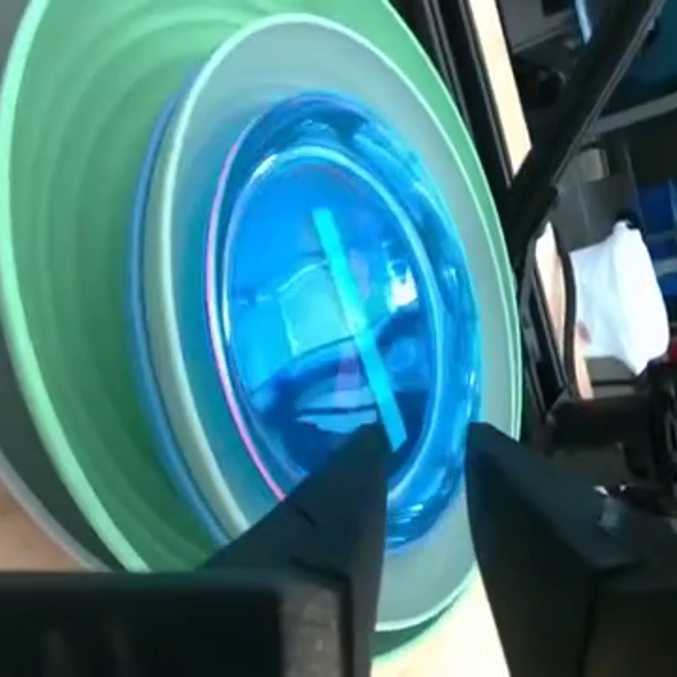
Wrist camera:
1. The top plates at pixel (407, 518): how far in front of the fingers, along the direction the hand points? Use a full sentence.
Along the tool axis, the top plates at pixel (407, 518) sit beyond the tool tip by 3.1 inches.
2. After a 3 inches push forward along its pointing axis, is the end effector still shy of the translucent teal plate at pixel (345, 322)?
Yes
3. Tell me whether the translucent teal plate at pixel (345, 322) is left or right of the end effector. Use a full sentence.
Horizontally, the translucent teal plate at pixel (345, 322) is offset from the gripper to the left.
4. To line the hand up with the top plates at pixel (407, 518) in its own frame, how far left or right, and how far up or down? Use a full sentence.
Aligning the claw with the top plates at pixel (407, 518) in the end effector's frame takes 0.2 inches right and 2.9 inches down.
